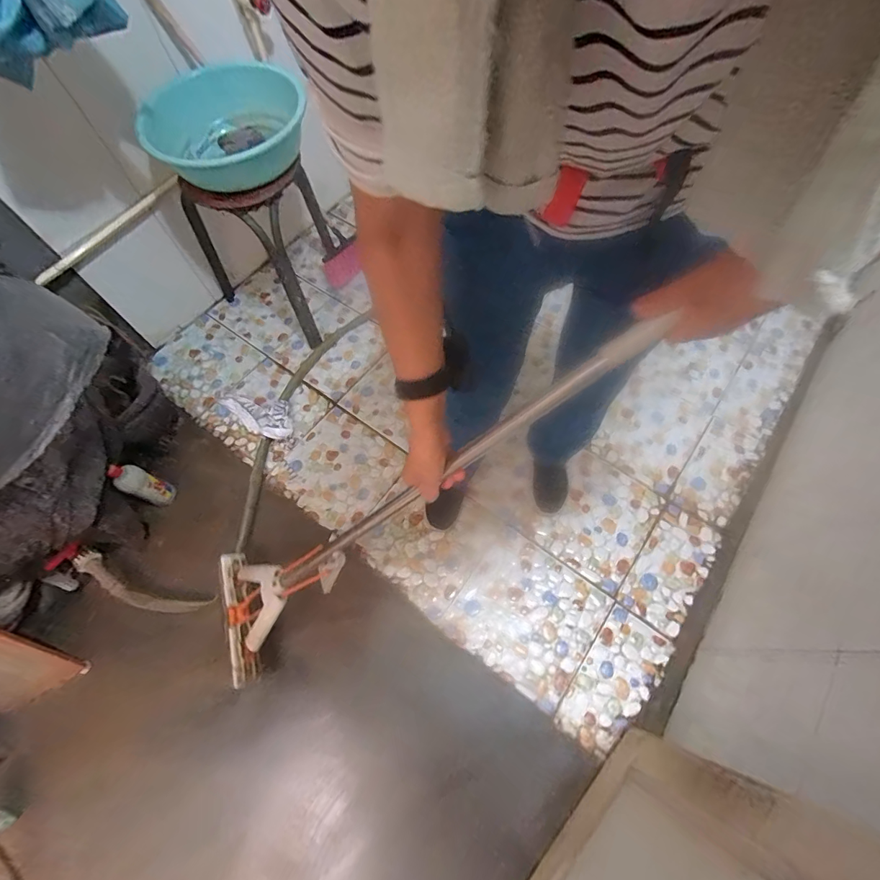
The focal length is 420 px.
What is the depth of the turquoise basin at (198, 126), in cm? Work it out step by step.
Edges: (134, 127), (301, 127)
Real size ≈ 40.0 cm
Apparent size = 301 - 134 = 167 px
Distance from the camera = focal length * real size / apparent size = 420 * 40.0 / 167 = 100.6 cm
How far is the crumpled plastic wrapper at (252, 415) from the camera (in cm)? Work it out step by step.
Edges: (220, 404), (290, 412)
Real size ≈ 20.3 cm
Apparent size = sqrt((290 - 220)^2 + (412 - 404)^2) = 70 px
Distance from the camera = focal length * real size / apparent size = 420 * 20.3 / 70 = 121.8 cm
